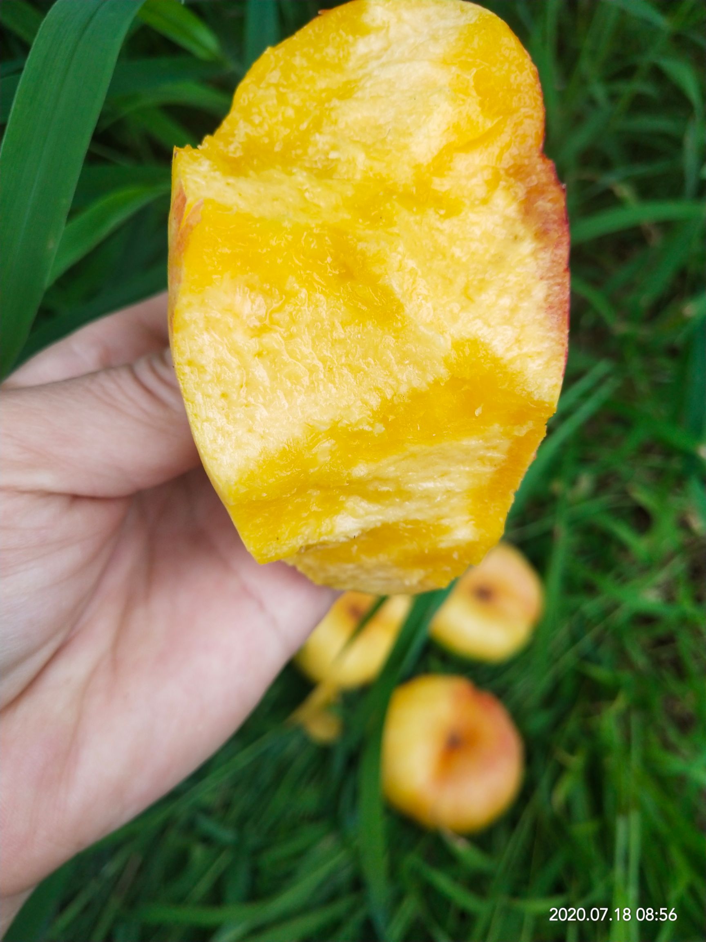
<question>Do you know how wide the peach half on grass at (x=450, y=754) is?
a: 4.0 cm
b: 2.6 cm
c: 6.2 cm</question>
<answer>c</answer>
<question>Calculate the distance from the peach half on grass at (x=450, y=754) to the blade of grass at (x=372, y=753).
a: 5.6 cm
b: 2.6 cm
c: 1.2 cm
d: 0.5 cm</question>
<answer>a</answer>
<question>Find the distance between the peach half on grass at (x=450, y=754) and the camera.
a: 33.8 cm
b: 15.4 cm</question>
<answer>a</answer>
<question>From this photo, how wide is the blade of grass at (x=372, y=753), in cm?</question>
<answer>1.2 cm</answer>
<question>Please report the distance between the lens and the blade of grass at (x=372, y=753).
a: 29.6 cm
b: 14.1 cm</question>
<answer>a</answer>
